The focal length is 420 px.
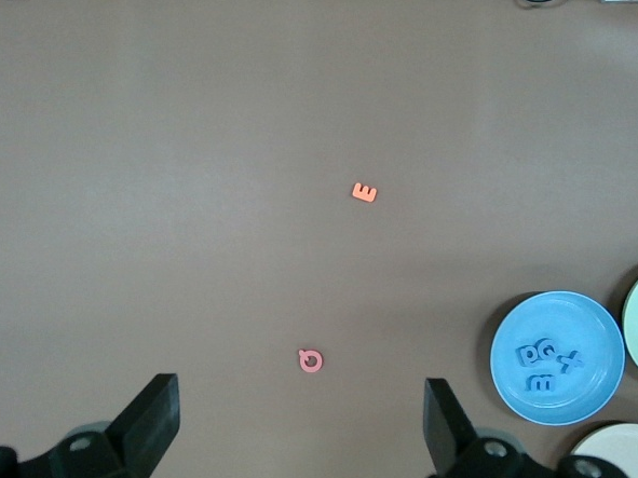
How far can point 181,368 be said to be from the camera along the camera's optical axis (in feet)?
2.042

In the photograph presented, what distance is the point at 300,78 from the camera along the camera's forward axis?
1.996ft

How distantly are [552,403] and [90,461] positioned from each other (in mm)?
684

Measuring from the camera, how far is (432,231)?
61.5cm

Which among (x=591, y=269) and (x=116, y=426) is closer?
(x=116, y=426)

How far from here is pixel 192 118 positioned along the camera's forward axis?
2.002 ft

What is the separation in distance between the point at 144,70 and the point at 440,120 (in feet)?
1.438

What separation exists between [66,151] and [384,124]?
0.465 metres

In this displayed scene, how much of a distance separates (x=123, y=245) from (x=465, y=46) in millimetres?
581

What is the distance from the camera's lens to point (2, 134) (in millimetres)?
611

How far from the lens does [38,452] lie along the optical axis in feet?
2.054

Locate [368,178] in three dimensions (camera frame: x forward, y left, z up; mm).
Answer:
(613, -73, 88)

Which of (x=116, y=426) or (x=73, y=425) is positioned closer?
(x=116, y=426)

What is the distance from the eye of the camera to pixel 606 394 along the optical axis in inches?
23.63

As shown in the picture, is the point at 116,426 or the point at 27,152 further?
the point at 27,152

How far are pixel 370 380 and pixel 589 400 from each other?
1.073ft

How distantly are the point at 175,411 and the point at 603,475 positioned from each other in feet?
0.427

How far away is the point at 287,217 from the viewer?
615mm

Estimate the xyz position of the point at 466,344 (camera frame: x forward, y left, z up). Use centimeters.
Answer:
(62.1, -22.2, -15.9)

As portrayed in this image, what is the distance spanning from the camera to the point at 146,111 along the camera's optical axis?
0.610 metres

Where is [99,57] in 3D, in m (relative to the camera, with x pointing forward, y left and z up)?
(0.608, 0.317, 0.262)
